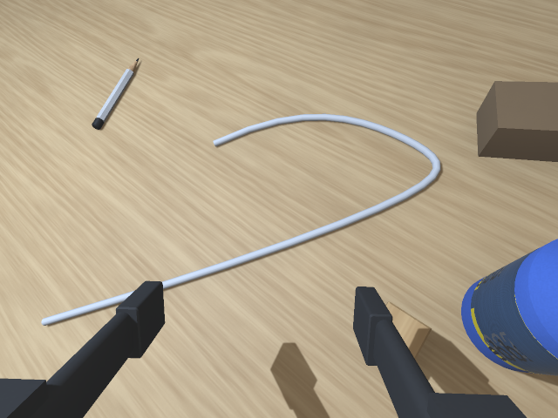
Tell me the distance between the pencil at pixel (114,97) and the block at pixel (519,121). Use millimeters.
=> 331 mm.
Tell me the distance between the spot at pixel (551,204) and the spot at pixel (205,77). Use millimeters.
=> 293 mm.
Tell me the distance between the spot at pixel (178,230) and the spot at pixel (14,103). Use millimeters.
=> 266 mm.
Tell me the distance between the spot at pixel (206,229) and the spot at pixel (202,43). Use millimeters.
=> 209 mm.
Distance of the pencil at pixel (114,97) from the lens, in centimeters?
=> 30.3 cm.
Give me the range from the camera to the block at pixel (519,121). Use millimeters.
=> 191 mm.
